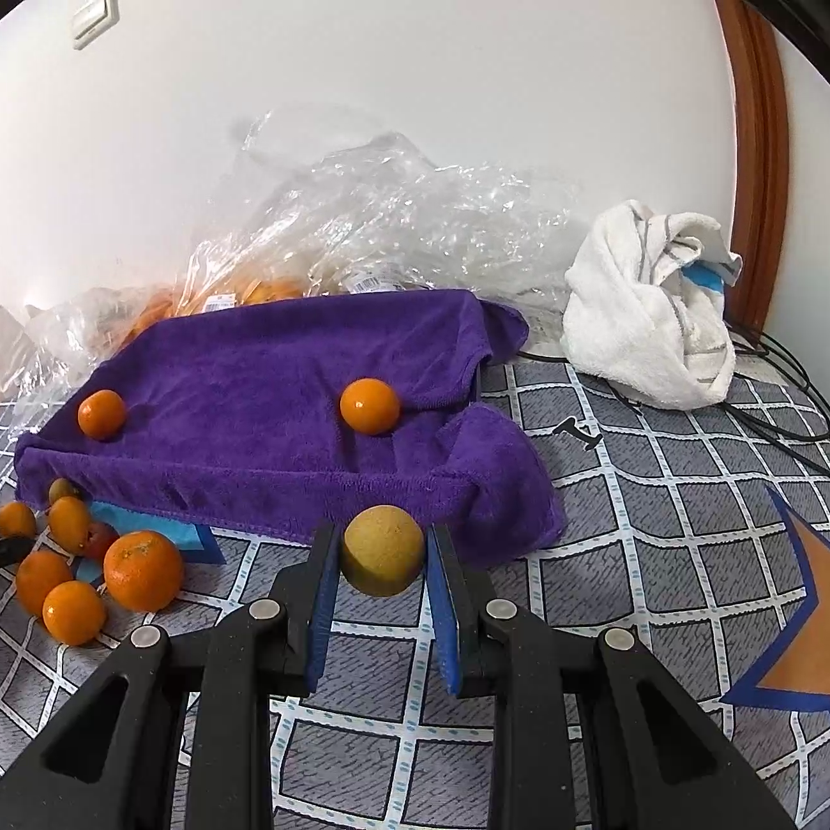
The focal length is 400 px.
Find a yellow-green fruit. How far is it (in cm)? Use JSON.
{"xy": [383, 543], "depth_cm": 11.2}
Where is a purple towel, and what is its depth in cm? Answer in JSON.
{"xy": [234, 436], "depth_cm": 24.2}
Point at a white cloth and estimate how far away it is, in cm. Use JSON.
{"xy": [642, 327], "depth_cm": 18.4}
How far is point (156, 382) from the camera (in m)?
0.32
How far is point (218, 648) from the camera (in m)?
0.07
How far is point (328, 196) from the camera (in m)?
0.37
